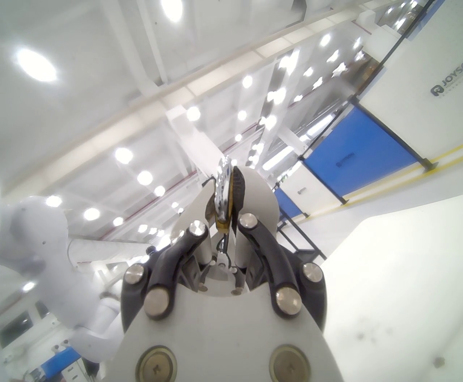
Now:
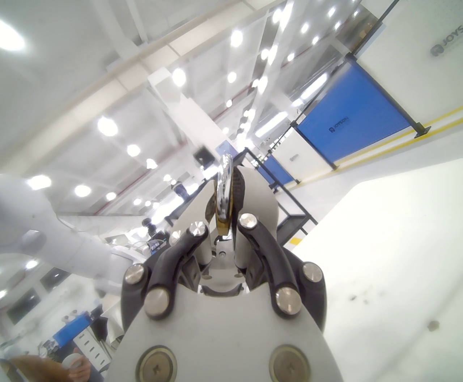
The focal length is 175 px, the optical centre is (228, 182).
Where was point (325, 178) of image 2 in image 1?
[334, 212]
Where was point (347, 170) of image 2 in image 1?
[357, 205]
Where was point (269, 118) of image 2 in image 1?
[276, 152]
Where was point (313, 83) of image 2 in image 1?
[318, 121]
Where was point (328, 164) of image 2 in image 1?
[337, 198]
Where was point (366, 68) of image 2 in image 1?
[369, 108]
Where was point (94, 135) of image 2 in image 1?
[110, 161]
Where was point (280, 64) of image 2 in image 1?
[287, 104]
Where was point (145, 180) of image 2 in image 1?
[153, 207]
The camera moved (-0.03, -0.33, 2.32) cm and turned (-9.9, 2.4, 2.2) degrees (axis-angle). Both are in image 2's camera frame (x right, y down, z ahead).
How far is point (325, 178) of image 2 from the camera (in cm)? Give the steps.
In image 1: (334, 212)
Lens distortion: small
With the camera's turn undone = (334, 212) rotated by (9.9, -2.4, -2.2) degrees = (323, 177)
Disparity in x = 323 − 325 = -2 px, too small to triangulate
Estimated depth ≈ 301.0 cm
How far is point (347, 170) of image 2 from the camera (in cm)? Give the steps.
In image 1: (357, 205)
Lens distortion: small
With the camera's turn undone = (357, 205) rotated by (9.9, -2.4, -2.2) degrees = (346, 170)
Disparity in x = 346 − 347 = -1 px, too small to triangulate
Estimated depth ≈ 250.6 cm
